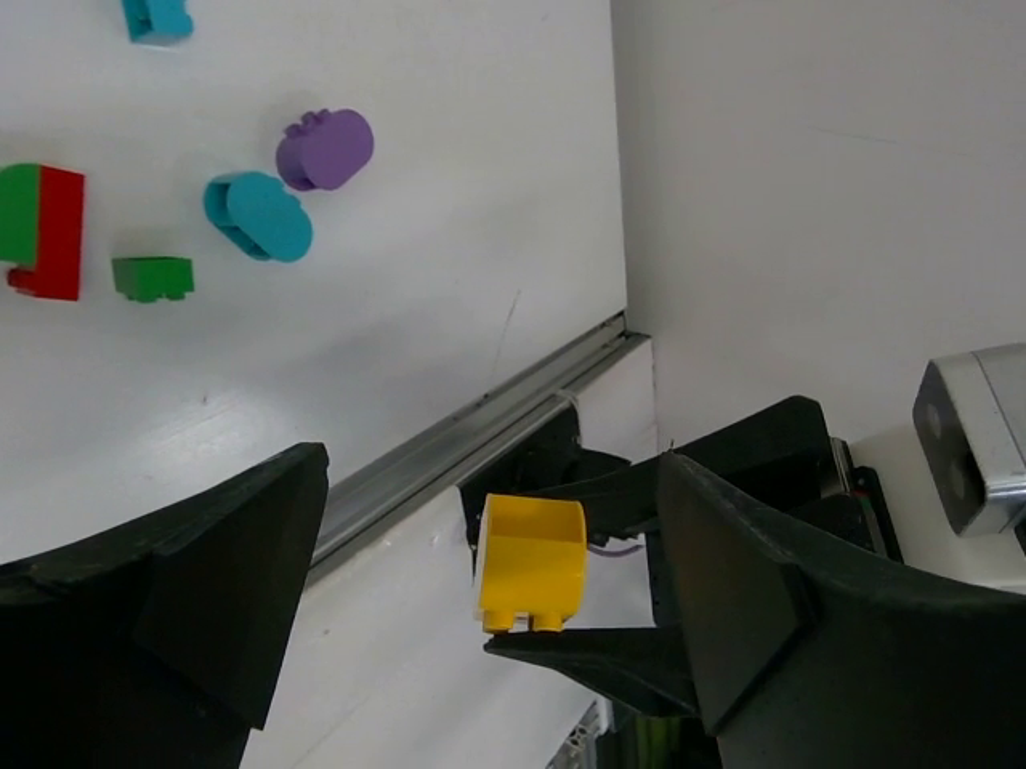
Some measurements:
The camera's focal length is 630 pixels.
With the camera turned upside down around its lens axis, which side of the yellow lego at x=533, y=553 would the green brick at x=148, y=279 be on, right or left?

right

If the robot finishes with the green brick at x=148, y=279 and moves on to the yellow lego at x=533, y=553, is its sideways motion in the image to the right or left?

right

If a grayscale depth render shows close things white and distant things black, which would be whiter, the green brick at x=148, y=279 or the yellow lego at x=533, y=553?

the yellow lego

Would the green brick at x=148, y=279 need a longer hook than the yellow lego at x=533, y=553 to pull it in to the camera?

yes

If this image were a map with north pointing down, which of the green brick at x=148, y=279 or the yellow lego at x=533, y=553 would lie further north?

the yellow lego

